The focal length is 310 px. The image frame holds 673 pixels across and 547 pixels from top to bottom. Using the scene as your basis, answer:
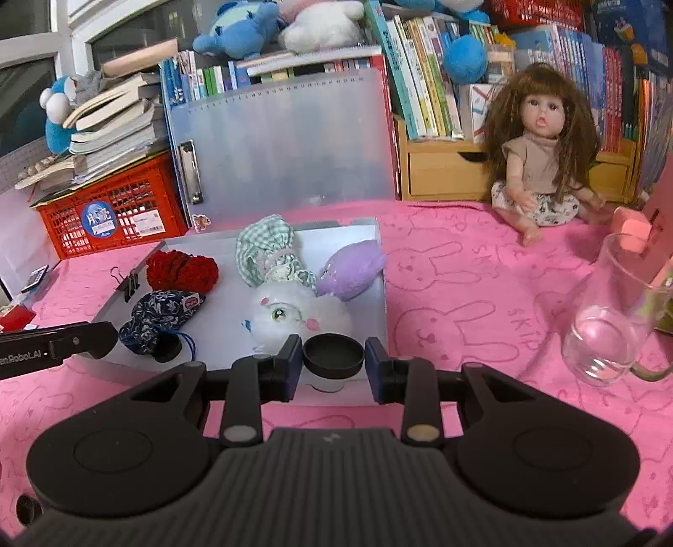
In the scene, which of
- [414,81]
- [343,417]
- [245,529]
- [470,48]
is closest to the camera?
[245,529]

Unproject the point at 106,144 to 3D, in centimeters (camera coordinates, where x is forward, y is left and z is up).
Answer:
(39.2, 38.0, 20.7)

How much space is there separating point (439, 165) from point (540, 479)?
0.47 m

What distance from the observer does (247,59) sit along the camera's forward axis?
0.42m

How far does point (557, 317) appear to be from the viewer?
0.779ft

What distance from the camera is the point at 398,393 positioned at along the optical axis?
92 millimetres

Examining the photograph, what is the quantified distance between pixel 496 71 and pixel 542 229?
0.26m

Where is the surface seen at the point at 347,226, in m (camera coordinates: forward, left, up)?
(0.378, -0.017, 0.051)

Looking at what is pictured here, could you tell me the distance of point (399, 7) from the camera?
37.2 cm

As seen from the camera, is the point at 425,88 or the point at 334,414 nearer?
the point at 334,414

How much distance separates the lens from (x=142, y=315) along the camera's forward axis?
27.0 centimetres

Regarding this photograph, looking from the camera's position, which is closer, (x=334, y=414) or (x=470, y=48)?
(x=334, y=414)

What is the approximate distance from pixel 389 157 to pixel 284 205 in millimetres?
174

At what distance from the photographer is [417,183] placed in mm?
466

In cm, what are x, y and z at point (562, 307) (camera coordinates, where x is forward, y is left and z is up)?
(24.5, -22.4, -3.8)

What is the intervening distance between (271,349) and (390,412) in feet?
0.32

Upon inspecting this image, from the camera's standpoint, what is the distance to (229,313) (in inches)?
11.98

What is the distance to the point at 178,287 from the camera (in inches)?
12.43

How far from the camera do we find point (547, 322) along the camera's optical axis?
0.780 feet

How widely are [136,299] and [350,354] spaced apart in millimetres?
316

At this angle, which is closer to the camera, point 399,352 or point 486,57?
point 399,352

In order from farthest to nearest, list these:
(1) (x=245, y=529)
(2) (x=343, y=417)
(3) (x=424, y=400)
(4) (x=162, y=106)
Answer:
1. (4) (x=162, y=106)
2. (2) (x=343, y=417)
3. (3) (x=424, y=400)
4. (1) (x=245, y=529)

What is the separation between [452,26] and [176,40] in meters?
0.46
